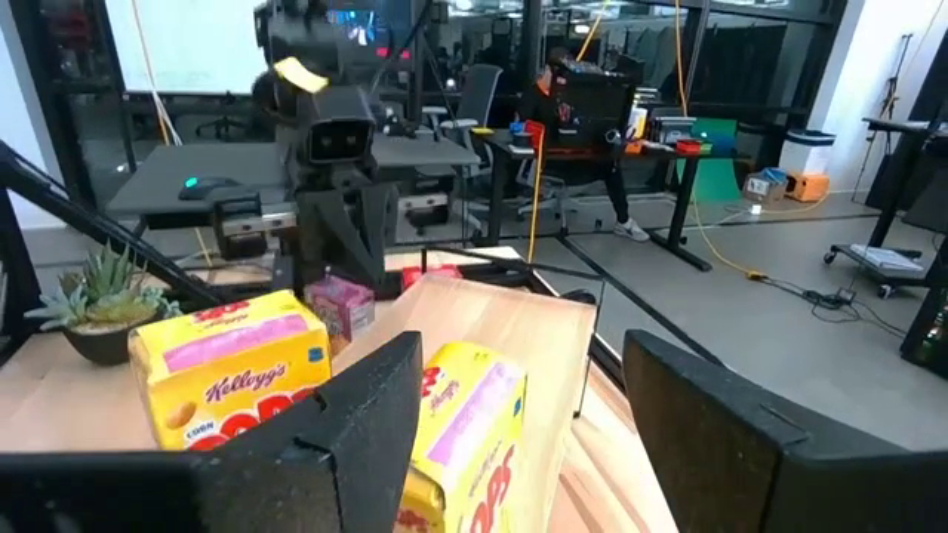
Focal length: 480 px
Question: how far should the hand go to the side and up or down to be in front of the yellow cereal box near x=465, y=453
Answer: left by 0.016 m / down by 0.052 m

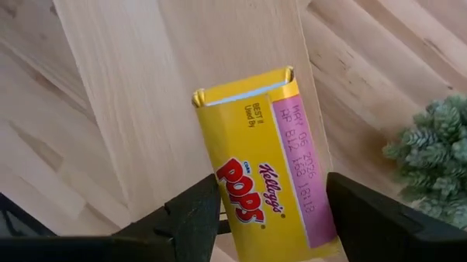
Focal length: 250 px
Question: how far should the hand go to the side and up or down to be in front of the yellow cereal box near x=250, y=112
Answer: left by 0.011 m / up by 0.035 m

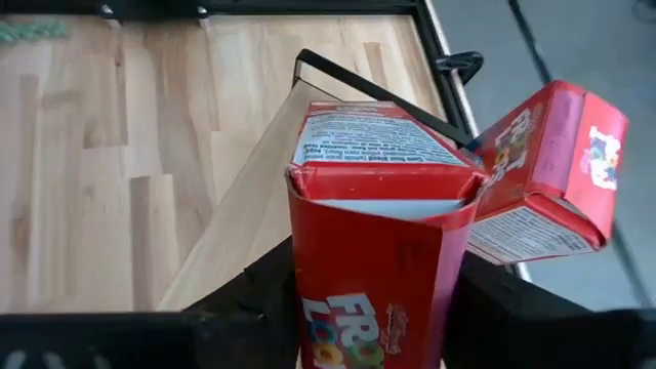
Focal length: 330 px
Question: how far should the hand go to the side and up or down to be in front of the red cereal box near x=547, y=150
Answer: right by 0.083 m / up by 0.019 m

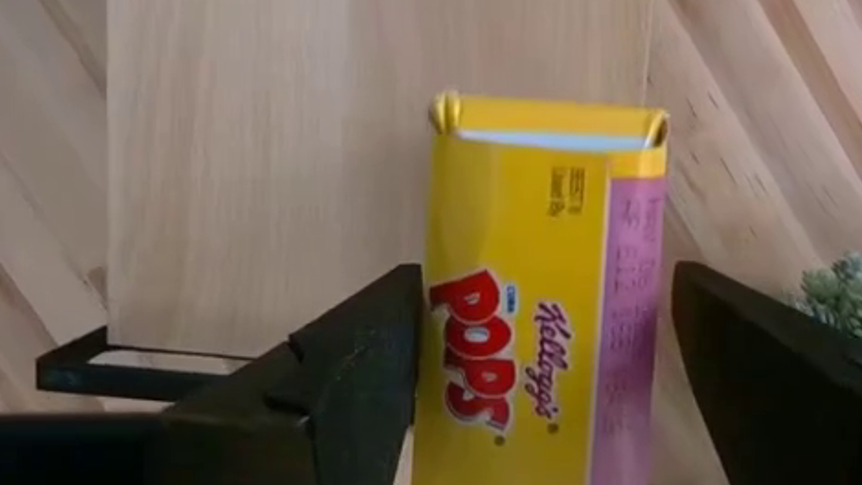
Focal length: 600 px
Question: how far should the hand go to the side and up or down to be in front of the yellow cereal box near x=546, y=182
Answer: left by 0.003 m / up by 0.026 m

